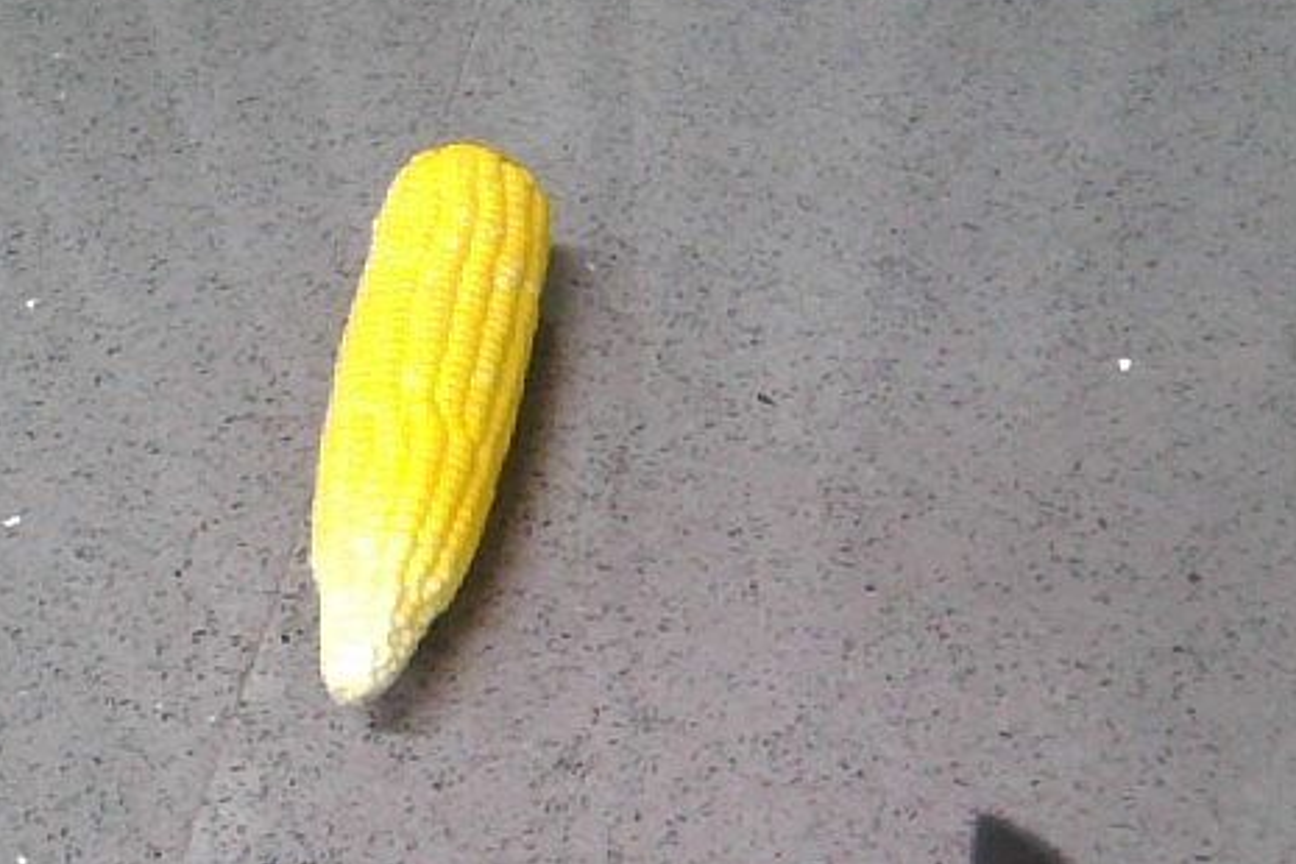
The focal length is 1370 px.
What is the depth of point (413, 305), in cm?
36.1
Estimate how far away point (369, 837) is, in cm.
31.4
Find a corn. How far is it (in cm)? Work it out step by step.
Pixel: (430, 369)
Edge pixels: (330, 405), (507, 444)
Apparent span = √((507 - 330)² + (444 - 405)²) = 181 px
Actual span ≈ 4.6 cm
Depth = focal length × actual span / apparent span = 1370 × 4.6 / 181 = 34.8 cm
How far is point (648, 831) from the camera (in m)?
0.313
